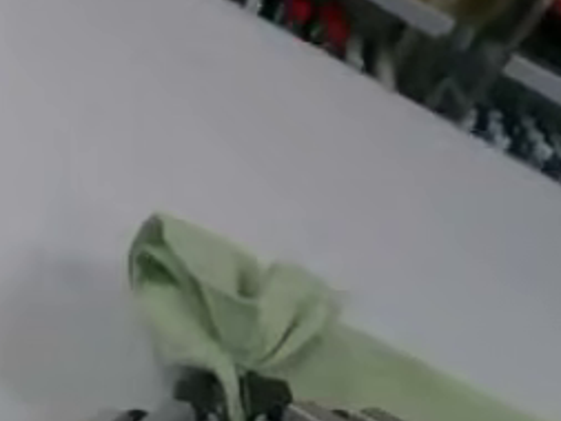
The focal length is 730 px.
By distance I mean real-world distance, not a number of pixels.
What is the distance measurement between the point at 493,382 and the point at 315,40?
1111 millimetres

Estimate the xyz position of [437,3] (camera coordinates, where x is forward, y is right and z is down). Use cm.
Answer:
(137.2, 27.9, -37.5)

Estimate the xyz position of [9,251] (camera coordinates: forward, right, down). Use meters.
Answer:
(0.257, -0.099, 0.015)

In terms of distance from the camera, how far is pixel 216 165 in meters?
0.379

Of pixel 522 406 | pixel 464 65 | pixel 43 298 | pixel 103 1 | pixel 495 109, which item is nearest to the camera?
pixel 43 298

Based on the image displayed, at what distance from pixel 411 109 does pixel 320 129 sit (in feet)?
0.472

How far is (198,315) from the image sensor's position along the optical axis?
0.919ft

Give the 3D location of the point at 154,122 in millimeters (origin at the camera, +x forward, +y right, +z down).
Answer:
(379, -67, -46)

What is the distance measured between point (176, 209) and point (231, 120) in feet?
0.362

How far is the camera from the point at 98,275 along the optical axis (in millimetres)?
273

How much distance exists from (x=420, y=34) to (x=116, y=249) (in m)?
1.310

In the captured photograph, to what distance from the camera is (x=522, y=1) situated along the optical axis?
126.3 cm

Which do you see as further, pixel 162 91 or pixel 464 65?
pixel 464 65

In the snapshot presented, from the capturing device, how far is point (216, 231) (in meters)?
0.337

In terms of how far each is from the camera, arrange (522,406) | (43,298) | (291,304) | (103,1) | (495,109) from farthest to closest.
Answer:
(495,109), (103,1), (522,406), (291,304), (43,298)

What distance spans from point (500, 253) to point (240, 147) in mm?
187

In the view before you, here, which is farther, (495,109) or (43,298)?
(495,109)

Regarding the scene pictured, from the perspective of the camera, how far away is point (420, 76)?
4.645ft

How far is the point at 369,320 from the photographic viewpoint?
349 millimetres

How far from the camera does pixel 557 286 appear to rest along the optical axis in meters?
0.491

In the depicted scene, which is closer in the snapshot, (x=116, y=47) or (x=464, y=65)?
(x=116, y=47)

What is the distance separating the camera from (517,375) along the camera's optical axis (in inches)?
15.08

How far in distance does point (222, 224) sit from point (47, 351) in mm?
126
